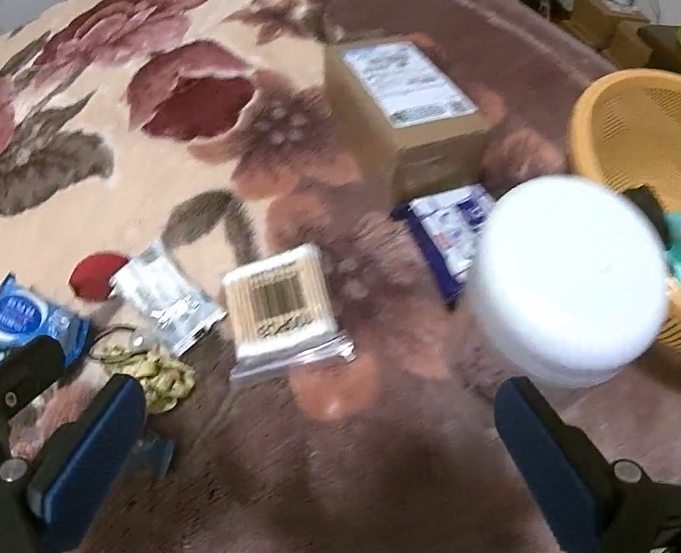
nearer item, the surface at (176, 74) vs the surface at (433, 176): The surface at (433, 176).
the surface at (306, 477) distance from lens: 250 millimetres.
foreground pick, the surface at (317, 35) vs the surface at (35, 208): The surface at (35, 208).
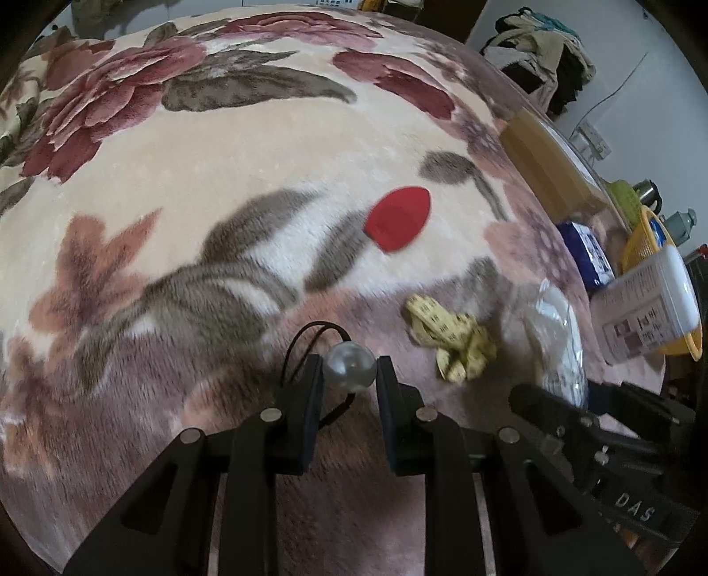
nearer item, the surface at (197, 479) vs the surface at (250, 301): The surface at (197, 479).
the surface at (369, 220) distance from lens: 190 millimetres.
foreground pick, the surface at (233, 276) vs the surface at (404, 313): The surface at (233, 276).
